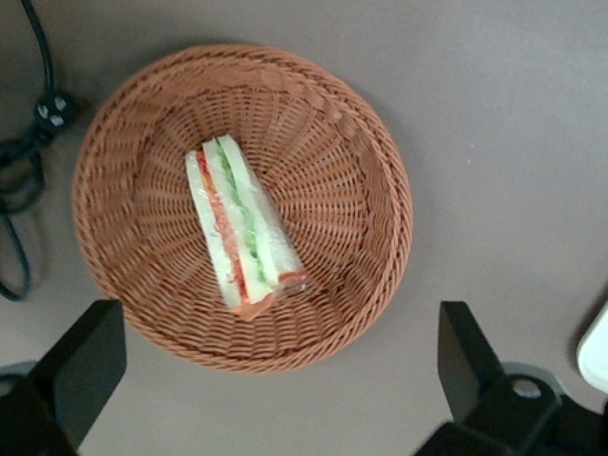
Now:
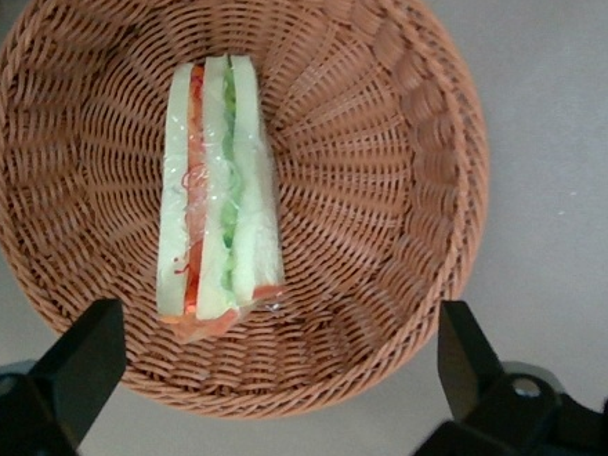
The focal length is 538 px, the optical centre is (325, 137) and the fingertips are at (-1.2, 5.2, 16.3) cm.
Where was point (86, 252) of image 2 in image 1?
[168, 294]
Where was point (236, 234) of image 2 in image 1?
[257, 248]
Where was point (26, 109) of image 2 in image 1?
[100, 215]
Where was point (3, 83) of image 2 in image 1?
[82, 205]
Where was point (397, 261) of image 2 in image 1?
[371, 230]
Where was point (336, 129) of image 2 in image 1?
[300, 159]
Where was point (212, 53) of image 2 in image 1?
[204, 139]
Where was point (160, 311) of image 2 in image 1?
[229, 307]
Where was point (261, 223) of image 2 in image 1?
[270, 236]
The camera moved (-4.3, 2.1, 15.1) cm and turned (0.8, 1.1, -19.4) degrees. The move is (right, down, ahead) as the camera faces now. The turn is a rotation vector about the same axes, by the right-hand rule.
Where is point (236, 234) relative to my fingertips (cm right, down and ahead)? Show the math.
Match in image 1: (257, 248)
Lens distortion: small
Without the rotation = (257, 248) rotated by (-0.8, -1.1, 19.4) degrees = (212, 225)
Shift in x = 212 − 236 = -24 px
Pixels from centre = 212 − 325 = -113 px
Depth = (focal length × move right − pixels from centre × move ahead) / shift = (538 × (-4.3) − (-113) × 15.1) / (-24) = (-2313.4 − (-1706.3)) / (-24) = -607.1 / (-24) = 25.3 cm
Right of the camera = (x − centre x) × depth / focal length = (236 − 325) × 25.3 / 538 = -4.2 cm
Down from the camera = (y − centre y) × depth / focal length = (234 − 137) × 25.3 / 538 = 4.6 cm
Offset = (right, down, depth) − fingertips = (-4.2, 4.6, 25.3) − (-1.2, 5.2, 16.3) = (-3.0, -0.6, 9.0) cm
Between the fingers? no
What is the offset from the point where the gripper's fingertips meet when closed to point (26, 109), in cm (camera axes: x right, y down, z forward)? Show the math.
Match in image 1: (100, 215)
Lens distortion: small
Without the rotation = (100, 215) rotated by (-0.8, -1.1, 19.4) degrees = (73, 141)
Shift in x = 73 − 26 = 47 px
Pixels from centre = 73 − 325 = -252 px
Depth = (focal length × move right − pixels from centre × move ahead) / shift = (538 × (-4.3) − (-252) × 15.1) / 47 = (-2313.4 − (-3805.2)) / 47 = 1491.8 / 47 = 31.7 cm
Right of the camera ≈ -17.8 cm
Down from the camera ≈ -1.6 cm
Offset = (right, down, depth) − fingertips = (-17.8, -1.6, 31.7) − (-1.2, 5.2, 16.3) = (-16.6, -6.8, 15.4) cm
Between the fingers? no
